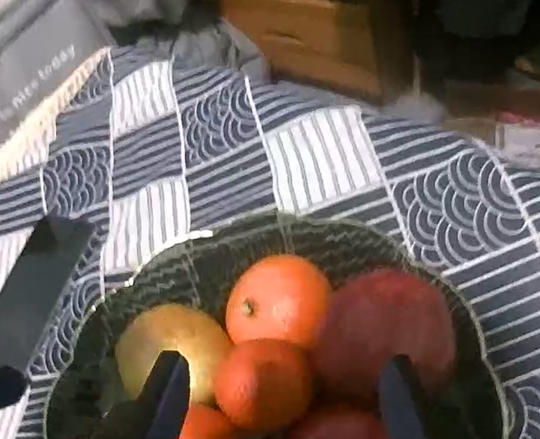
Prompt: What's the depth to point (467, 119)?
(1) 32 cm
(2) 61 cm
(3) 9 cm
(4) 17 cm
Response: 2

Prompt: What's the depth to point (220, 150)?
(1) 69 cm
(2) 36 cm
(3) 18 cm
(4) 134 cm
Response: 2

Prompt: What's the depth to point (520, 287)?
(1) 99 cm
(2) 47 cm
(3) 209 cm
(4) 23 cm
Response: 4

Prompt: What's the depth to point (53, 282)?
(1) 17 cm
(2) 34 cm
Response: 2

Prompt: What's the depth to point (16, 85)?
(1) 69 cm
(2) 45 cm
Response: 2

Prompt: What's the depth to point (454, 399)?
(1) 19 cm
(2) 30 cm
Response: 1

